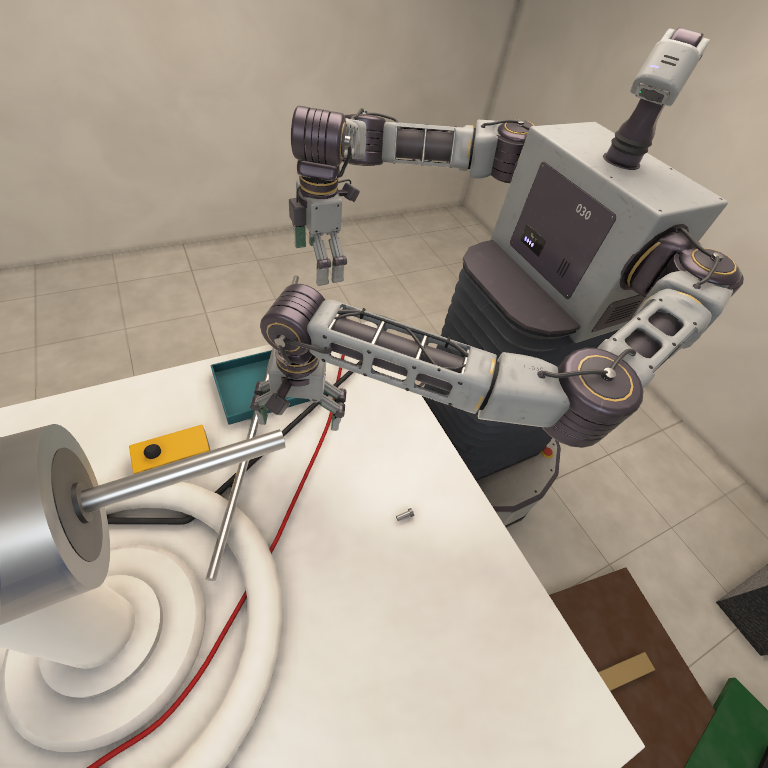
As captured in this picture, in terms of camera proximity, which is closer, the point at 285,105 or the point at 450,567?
the point at 450,567

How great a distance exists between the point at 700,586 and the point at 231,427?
1732 mm

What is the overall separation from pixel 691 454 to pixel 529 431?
1176 mm

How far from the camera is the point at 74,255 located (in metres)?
2.210

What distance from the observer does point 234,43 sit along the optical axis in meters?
1.855

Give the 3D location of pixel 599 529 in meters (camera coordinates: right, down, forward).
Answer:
(0.826, 0.558, 1.644)

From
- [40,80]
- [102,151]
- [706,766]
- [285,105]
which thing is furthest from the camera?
[285,105]

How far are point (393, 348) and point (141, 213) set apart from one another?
2.235 m

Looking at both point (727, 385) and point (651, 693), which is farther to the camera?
point (727, 385)

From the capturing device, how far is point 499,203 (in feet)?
9.053

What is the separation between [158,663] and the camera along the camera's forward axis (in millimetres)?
602

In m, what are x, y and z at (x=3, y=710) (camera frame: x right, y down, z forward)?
(-0.505, 0.433, 0.569)

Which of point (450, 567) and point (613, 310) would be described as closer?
point (450, 567)

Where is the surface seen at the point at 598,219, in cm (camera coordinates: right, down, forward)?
(38.8, -29.7, 77.6)

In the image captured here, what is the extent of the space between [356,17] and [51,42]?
1.249 meters

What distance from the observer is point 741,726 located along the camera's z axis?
125.7 centimetres

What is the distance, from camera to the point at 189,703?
0.598 m

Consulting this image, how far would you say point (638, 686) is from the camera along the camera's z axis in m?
1.292

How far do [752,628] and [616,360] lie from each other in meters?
1.546

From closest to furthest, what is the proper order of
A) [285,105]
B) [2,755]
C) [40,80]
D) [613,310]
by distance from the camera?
[2,755]
[613,310]
[40,80]
[285,105]

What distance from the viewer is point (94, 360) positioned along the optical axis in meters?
1.841

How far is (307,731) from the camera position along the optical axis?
23.41 inches

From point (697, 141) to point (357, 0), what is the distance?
5.175 feet
